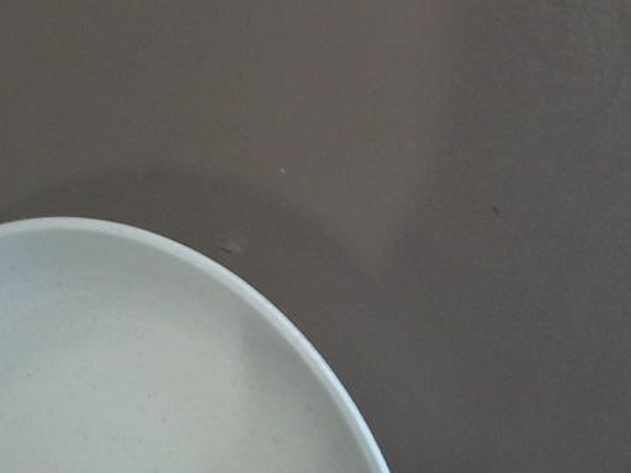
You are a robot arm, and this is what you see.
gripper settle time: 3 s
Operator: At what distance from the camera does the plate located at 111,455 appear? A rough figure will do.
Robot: around 199mm
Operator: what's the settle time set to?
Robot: 3 s
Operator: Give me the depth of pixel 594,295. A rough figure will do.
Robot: around 186mm
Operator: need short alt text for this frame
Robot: Pale round dish on grey-brown surface
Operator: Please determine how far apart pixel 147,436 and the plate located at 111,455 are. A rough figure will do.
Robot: around 14mm
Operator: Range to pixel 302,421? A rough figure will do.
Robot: around 181mm
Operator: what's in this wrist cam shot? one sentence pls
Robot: Part of a round, pale off-white dish with a raised rim sits at the lower left on a plain grey-brown surface with a few small specks on it.
